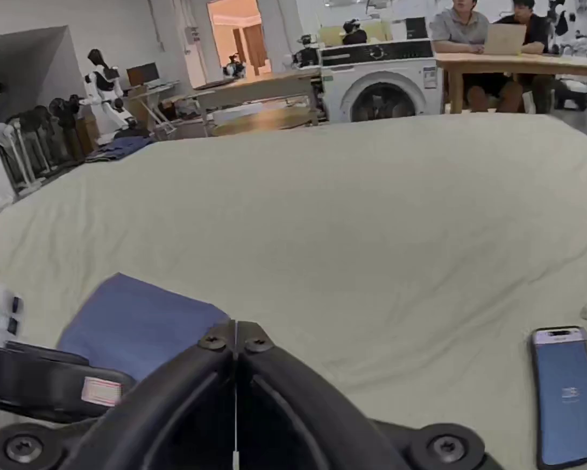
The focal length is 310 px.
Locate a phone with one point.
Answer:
(567, 398)

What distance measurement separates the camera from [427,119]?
0.973 m

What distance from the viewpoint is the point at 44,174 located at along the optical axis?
11.898 ft

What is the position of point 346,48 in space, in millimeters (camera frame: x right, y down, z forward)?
(294, -891, 1303)

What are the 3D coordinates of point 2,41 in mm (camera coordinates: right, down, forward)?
(-4189, -2752, 2383)

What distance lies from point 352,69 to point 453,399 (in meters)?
1.468

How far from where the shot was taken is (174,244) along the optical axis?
501mm

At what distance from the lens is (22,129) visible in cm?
301.2

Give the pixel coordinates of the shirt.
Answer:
[143, 324]

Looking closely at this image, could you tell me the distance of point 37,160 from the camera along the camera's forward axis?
3548mm

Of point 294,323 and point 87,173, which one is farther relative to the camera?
point 87,173

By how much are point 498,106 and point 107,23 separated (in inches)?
241.85

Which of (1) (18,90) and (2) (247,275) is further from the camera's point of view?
(1) (18,90)

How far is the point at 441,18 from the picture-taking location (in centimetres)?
166.2

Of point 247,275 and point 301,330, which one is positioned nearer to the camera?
point 301,330

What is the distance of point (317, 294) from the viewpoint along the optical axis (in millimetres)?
373

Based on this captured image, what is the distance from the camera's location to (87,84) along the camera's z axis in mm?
2973

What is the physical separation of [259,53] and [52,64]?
4413mm

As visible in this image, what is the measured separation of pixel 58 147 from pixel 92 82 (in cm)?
177.2
